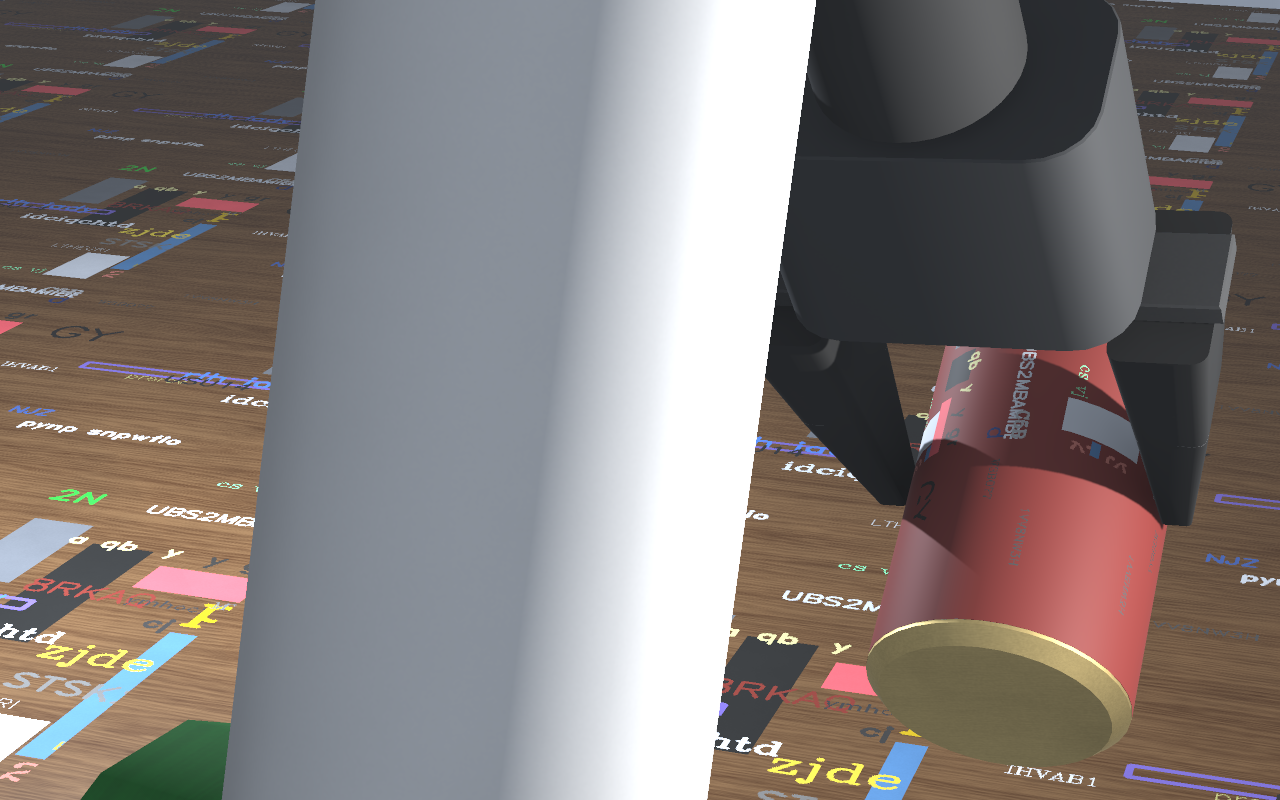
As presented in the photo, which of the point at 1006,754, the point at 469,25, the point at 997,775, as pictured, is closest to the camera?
the point at 469,25

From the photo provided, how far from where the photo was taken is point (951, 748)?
2.124ft

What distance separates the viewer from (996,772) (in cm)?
96.4

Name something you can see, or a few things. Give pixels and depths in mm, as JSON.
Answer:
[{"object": "can", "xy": [1021, 562], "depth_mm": 609}]

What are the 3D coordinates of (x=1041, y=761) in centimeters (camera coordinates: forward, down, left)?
(64.0, 9.1, -10.1)

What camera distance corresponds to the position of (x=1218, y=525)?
121.5 centimetres

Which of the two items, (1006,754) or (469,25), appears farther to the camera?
(1006,754)

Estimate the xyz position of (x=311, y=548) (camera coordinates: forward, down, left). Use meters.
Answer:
(0.383, 0.022, 0.050)

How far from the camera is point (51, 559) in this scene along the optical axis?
1.16m

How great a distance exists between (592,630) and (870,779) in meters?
0.60

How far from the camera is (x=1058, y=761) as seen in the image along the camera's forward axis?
638 mm

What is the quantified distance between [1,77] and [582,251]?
6.393ft

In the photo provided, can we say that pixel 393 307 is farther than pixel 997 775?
No

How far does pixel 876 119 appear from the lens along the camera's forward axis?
517 millimetres

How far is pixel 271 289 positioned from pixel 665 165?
1239mm

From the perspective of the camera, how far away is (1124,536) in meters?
0.62

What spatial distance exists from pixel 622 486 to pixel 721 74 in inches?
2.47

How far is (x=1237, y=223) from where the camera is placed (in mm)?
1776
